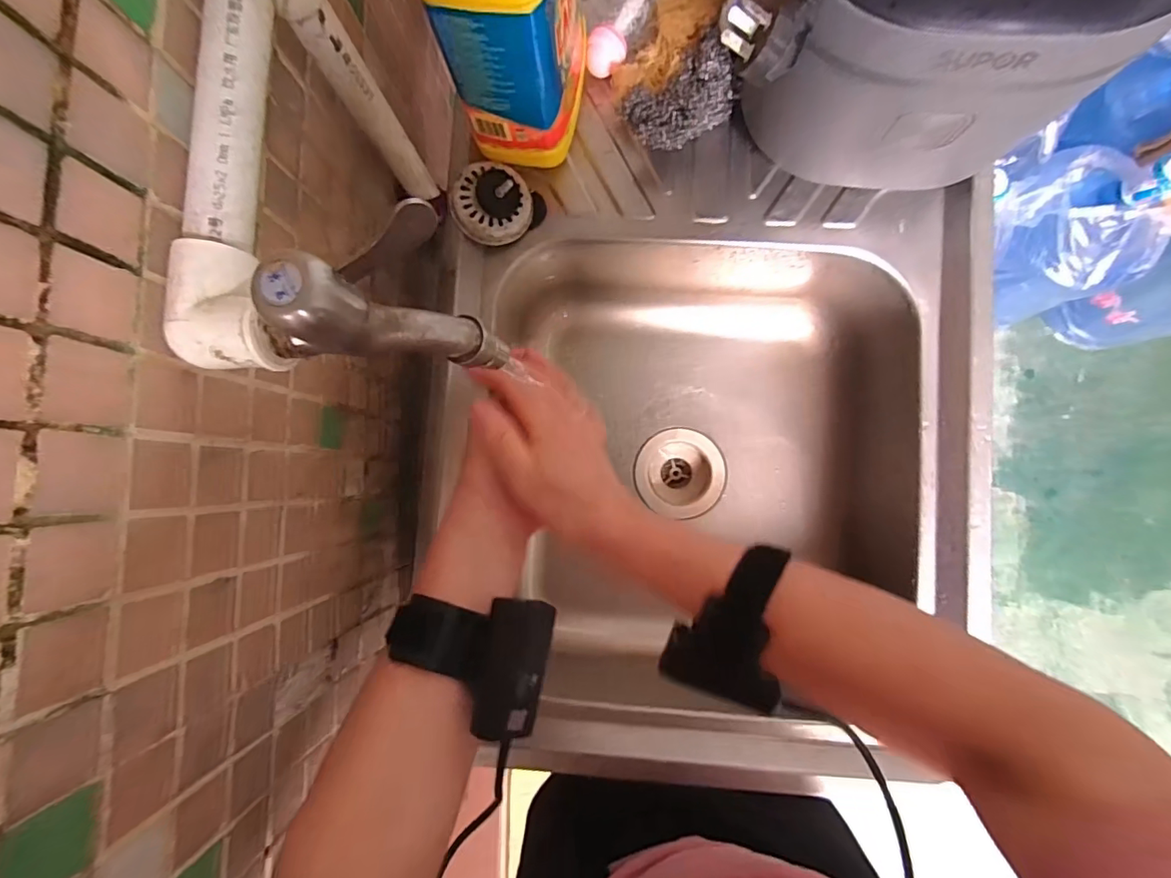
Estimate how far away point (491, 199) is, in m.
0.440
